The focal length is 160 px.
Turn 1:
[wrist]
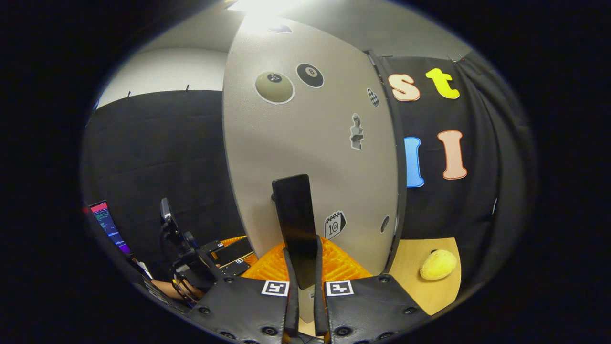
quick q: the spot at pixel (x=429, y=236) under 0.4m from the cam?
Nope

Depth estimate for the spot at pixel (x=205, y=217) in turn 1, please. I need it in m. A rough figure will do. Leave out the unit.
0.91

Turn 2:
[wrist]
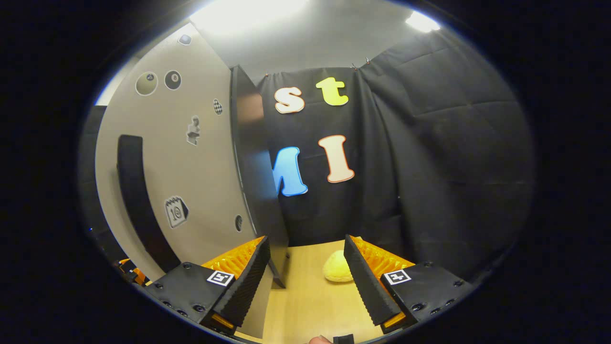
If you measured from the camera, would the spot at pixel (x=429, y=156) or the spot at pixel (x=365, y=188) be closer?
spot at pixel (x=429, y=156)

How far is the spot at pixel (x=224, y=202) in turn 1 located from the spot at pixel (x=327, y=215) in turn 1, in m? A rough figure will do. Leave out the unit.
1.04

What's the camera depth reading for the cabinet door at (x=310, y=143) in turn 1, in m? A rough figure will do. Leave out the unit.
0.16

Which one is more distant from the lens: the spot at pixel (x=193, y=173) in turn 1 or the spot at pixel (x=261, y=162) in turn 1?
spot at pixel (x=193, y=173) in turn 1

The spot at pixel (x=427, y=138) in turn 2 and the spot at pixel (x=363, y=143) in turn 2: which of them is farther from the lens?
spot at pixel (x=363, y=143) in turn 2

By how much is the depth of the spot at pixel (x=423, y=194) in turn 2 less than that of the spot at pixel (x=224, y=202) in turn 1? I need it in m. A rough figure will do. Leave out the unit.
0.44

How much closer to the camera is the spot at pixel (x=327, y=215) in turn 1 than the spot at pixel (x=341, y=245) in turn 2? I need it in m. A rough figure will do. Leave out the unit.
0.54

